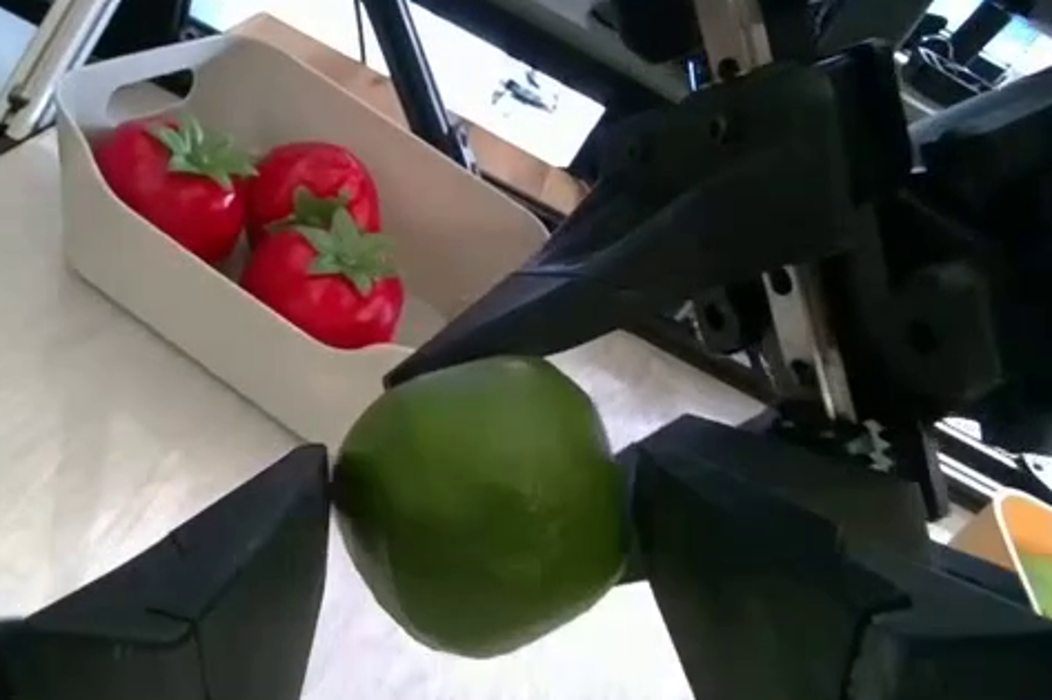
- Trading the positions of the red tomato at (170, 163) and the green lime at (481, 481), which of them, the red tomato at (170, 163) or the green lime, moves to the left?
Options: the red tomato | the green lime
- the green lime
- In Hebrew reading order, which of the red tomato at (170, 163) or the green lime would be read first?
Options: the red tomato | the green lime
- the green lime
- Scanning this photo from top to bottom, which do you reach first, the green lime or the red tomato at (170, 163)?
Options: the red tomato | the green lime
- the red tomato
